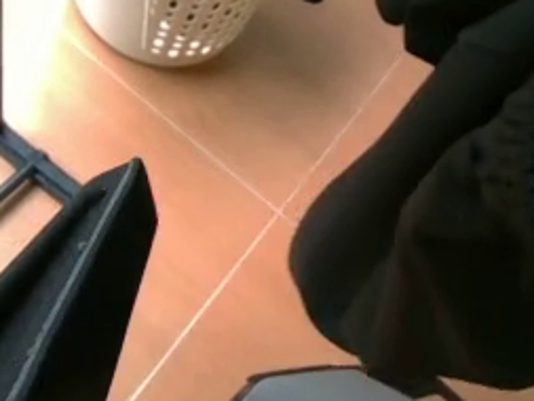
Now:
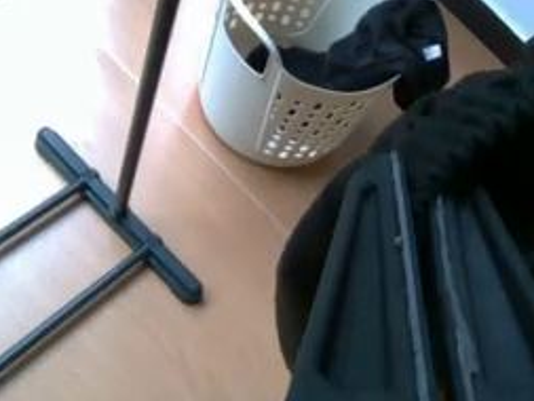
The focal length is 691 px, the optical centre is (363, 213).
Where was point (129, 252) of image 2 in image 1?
[12, 171]
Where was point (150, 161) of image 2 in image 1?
[23, 70]
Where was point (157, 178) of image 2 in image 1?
[34, 88]
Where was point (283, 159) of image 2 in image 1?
[174, 58]
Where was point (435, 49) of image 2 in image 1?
out of view
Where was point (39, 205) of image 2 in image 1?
out of view
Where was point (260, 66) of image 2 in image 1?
out of view
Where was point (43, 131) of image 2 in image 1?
out of view
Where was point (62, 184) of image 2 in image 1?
out of view
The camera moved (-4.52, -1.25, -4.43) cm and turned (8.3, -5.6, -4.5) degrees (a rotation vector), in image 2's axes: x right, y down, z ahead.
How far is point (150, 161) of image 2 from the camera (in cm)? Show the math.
Same point in image 1: (23, 70)
Lens distortion: small
Corrected for the turn = (23, 70) rotated by (-8.3, 5.6, 4.5) degrees = (117, 154)
Disparity in x = 117 − 150 = -33 px
Pixels from centre = 117 − 363 = -246 px
Depth = (focal length × move right − pixels from centre × move ahead) / disparity = (691 × (-4.52) − (-246) × (-4.43)) / (-33) = (-3123.32 − 1089.78) / (-33) = -4213.1 / (-33) = 127.7 cm
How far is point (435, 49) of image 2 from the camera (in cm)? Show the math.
Same point in image 1: out of view, so can't triangulate
Depth ≈ 121.2 cm
